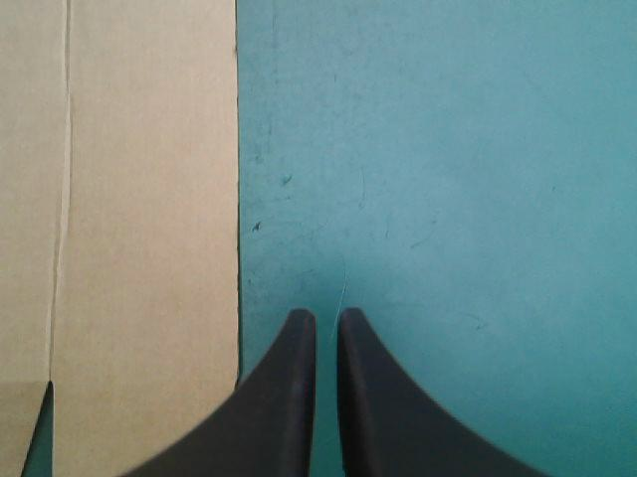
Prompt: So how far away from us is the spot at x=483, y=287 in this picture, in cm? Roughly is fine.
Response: The depth is 28 cm.

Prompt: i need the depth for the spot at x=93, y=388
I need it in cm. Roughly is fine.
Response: About 27 cm from the camera.

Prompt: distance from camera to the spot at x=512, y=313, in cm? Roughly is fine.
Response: I'd estimate 28 cm.

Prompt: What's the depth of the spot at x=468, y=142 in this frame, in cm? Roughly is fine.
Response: Roughly 29 cm.

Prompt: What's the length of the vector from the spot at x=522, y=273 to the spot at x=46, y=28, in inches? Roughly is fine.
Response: They're about 13 in apart.

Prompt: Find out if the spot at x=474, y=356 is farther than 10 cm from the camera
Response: Yes.

